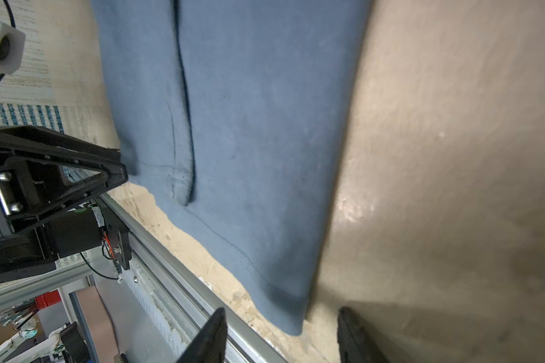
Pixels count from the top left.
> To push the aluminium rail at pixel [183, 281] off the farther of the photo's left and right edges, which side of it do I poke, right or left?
left
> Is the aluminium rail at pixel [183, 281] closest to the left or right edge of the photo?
left
